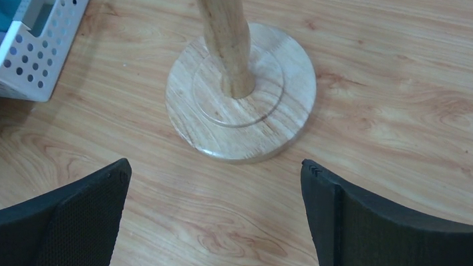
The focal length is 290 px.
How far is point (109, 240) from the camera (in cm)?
12.3
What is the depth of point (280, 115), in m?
0.272
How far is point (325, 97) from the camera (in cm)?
29.4
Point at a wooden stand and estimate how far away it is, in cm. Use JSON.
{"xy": [240, 95], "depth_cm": 27.6}
